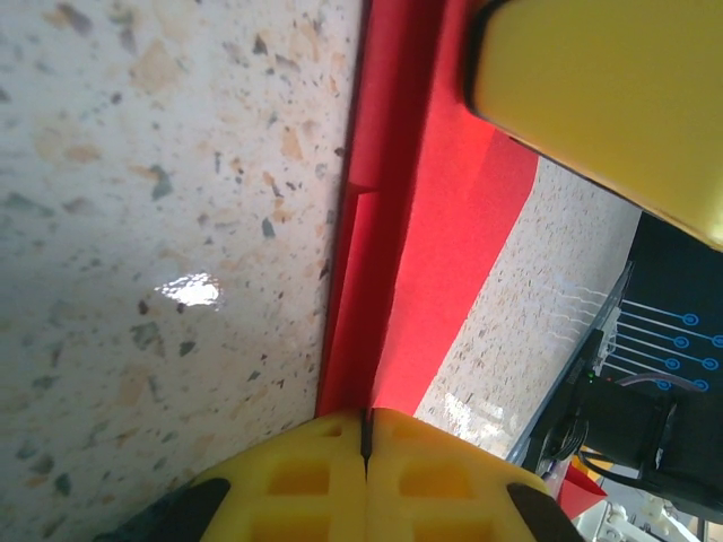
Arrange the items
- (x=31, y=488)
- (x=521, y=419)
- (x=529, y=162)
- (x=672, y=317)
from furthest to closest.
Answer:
(x=672, y=317) > (x=521, y=419) > (x=529, y=162) > (x=31, y=488)

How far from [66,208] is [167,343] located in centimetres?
2.0

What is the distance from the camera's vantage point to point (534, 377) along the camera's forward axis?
265 mm

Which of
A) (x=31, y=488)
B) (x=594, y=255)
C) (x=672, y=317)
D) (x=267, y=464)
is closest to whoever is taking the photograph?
(x=31, y=488)

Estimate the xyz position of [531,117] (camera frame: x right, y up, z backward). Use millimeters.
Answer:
(24, 22, -62)

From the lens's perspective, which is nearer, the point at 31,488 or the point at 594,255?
the point at 31,488

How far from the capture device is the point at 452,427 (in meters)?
0.16

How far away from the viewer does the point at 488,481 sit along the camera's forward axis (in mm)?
62

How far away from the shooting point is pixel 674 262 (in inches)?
23.44

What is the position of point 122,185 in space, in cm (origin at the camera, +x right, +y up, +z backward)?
(-2.4, 0.9, -4.4)

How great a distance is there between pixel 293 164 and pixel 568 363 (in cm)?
37.9

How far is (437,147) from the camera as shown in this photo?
80 mm

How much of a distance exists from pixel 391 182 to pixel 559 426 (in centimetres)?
36.8

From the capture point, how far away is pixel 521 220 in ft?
0.50

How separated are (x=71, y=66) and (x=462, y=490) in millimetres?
73

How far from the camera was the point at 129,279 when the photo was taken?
0.05 m

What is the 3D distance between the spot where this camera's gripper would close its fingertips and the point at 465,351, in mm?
64

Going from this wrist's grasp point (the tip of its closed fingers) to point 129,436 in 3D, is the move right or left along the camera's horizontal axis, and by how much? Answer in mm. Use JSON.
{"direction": "left", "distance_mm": 30}

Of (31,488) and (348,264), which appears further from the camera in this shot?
(348,264)

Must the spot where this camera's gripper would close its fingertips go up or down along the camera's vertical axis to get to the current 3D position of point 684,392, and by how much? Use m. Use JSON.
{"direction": "down", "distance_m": 0.065}

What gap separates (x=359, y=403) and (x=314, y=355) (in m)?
0.02

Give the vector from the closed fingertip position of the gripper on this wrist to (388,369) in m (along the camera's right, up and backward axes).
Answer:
(0.005, 0.011, -0.008)

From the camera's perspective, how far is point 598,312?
0.45 m

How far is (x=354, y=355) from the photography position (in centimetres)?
8.5

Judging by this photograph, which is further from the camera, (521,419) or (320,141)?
(521,419)

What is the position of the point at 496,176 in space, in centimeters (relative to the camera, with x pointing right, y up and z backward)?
(3.5, 2.5, -11.5)
